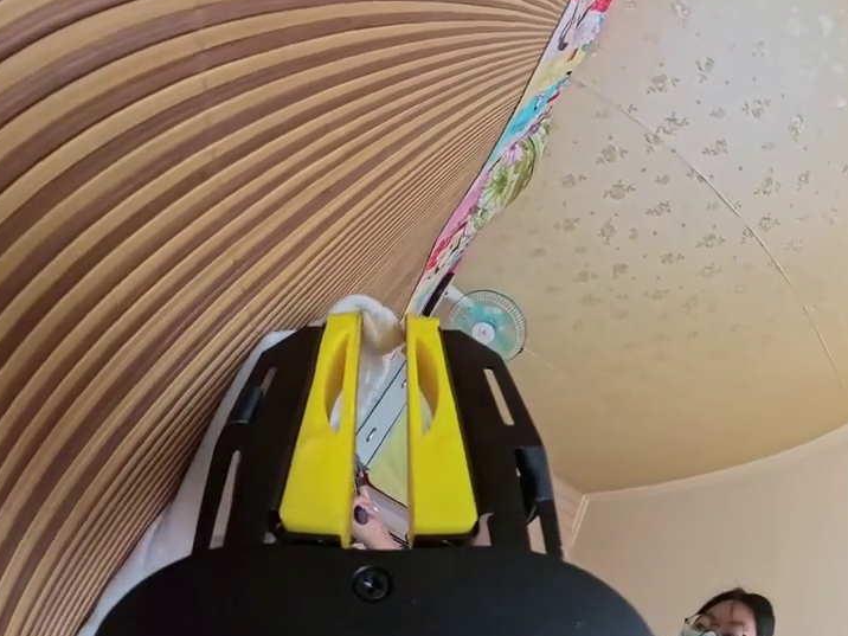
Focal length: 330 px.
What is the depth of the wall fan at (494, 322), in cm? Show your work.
Real span ≈ 31.6 cm
Opposite edges: (456, 301), (525, 339)
Span in the image = √((525 − 456)² + (339 − 301)²) = 79 px
Depth = focal length × real span / span in the image = 330 × 31.6 / 79 = 132.0 cm
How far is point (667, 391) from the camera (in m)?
1.257
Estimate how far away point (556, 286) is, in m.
1.264
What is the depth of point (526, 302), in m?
1.417
